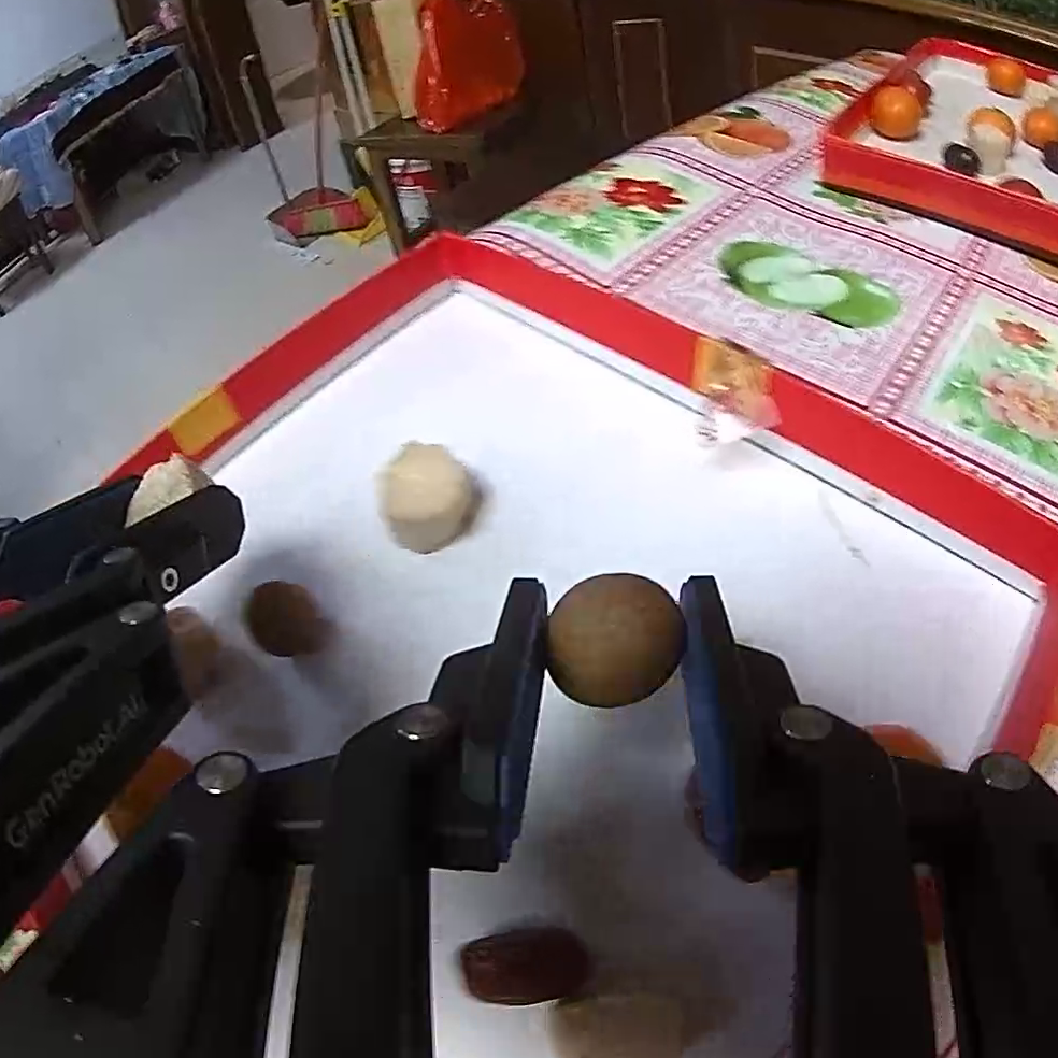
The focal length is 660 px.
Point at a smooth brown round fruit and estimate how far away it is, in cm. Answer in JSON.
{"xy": [615, 641], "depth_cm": 10.1}
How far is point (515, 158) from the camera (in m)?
1.236
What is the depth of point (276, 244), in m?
2.026
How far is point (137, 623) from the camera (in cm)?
7.9
